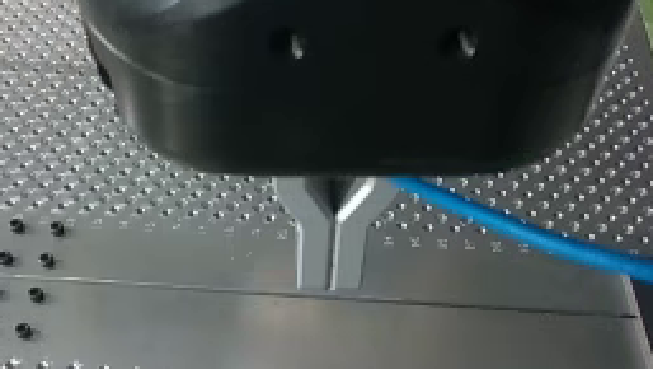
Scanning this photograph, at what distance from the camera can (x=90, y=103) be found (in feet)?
2.17

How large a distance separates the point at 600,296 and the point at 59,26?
21.05 inches

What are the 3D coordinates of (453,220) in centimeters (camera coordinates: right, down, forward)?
(9.7, 2.7, 59.7)

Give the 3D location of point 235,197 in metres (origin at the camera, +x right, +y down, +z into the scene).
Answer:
(-0.071, 0.010, 0.598)

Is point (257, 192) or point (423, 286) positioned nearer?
point (423, 286)

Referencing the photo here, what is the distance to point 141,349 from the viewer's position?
496 millimetres

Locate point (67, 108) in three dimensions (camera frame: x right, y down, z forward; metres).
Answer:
(-0.223, -0.066, 0.656)

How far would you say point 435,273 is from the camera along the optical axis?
1.838 feet

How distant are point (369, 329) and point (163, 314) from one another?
14.1 centimetres

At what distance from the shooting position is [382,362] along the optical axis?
19.87 inches

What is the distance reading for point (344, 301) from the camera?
1.759ft

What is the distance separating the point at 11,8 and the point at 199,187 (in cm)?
30.9

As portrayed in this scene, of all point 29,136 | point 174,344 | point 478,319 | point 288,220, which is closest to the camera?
point 174,344

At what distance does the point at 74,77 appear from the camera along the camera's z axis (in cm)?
68.5

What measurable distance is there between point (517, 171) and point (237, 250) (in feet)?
0.78

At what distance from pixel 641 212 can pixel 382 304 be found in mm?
226

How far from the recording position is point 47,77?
0.68 metres

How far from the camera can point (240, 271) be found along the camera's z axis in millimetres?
548

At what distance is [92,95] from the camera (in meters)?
0.67

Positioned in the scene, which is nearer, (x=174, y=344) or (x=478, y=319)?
(x=174, y=344)

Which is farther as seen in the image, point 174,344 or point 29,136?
point 29,136

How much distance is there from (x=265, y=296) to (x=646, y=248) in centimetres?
28.7

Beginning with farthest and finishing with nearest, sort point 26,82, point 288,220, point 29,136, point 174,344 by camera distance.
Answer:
point 26,82, point 29,136, point 288,220, point 174,344
